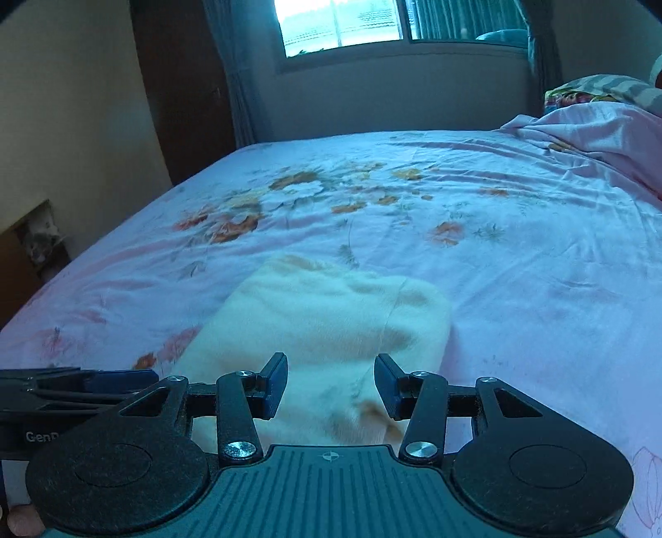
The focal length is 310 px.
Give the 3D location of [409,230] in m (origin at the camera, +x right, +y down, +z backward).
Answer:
(0.108, -0.076, -0.410)

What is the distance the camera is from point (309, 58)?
158.3 centimetres

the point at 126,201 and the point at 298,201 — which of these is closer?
the point at 298,201

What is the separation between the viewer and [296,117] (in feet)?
5.95

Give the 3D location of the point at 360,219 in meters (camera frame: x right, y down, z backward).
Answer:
(0.044, -0.100, -0.456)

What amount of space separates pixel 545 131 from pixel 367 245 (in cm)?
78.1

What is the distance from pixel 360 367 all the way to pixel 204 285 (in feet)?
0.90

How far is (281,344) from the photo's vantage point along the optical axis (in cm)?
23.5

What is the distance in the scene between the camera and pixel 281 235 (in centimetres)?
46.4

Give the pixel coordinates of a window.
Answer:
(343,25)

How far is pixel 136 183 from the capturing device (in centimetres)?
215.2

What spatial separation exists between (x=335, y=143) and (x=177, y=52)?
1.87 meters

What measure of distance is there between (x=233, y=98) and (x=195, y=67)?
52.9 centimetres

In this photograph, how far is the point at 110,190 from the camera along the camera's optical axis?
192.9 cm

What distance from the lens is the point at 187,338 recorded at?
12.09 inches

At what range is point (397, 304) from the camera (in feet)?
0.84

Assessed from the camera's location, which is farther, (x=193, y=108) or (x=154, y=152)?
(x=154, y=152)

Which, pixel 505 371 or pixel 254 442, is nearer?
pixel 254 442
